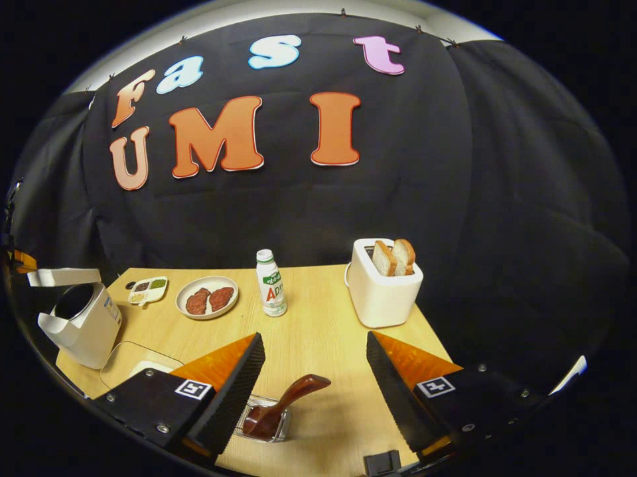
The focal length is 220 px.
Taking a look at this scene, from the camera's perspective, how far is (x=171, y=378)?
0.201ft

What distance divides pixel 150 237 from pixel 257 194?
2.061 feet

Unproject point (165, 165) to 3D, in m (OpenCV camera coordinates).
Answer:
(-0.599, -0.331, 0.644)

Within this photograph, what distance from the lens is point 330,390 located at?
1.020 feet

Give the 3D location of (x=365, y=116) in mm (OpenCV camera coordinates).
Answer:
(165, -475, 617)

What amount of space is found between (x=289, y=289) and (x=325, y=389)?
38.6 cm

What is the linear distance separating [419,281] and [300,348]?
31.3 cm

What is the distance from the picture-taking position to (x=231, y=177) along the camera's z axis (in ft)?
2.283

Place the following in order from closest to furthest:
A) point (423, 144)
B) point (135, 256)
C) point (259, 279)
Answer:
1. point (259, 279)
2. point (423, 144)
3. point (135, 256)

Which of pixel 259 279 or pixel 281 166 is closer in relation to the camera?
pixel 259 279

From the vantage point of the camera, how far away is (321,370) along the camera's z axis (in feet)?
1.185

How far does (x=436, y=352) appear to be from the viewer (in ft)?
1.194

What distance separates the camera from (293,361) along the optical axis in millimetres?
387

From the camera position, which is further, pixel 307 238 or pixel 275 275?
pixel 307 238

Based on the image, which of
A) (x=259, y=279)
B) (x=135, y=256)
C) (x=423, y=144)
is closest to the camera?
(x=259, y=279)

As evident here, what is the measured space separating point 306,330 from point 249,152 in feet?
2.120

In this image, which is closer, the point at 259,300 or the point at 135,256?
the point at 259,300

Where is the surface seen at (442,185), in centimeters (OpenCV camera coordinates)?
(49.7, -24.2, 73.8)

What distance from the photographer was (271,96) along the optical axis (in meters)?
0.558

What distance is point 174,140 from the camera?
0.592 metres

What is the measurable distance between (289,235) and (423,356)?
0.746m

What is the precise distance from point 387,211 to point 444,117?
0.515 m

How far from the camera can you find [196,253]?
856 millimetres
